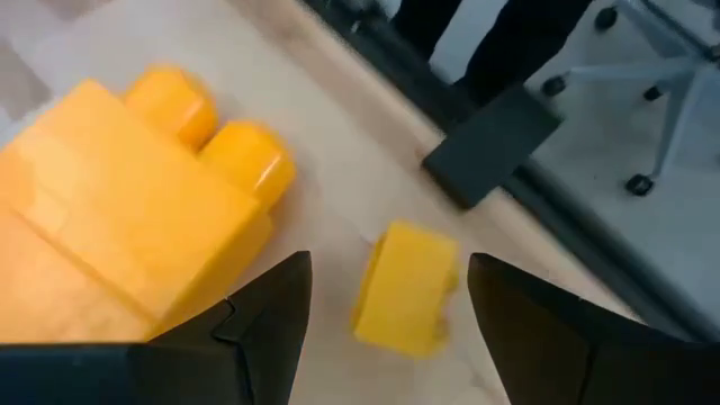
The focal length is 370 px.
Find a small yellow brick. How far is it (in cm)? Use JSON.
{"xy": [405, 287], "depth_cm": 9.1}
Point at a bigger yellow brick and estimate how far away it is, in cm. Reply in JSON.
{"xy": [124, 197], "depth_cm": 9.8}
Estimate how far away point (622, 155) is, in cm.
110.8
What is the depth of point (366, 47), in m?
0.15
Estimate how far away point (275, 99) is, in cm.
14.2
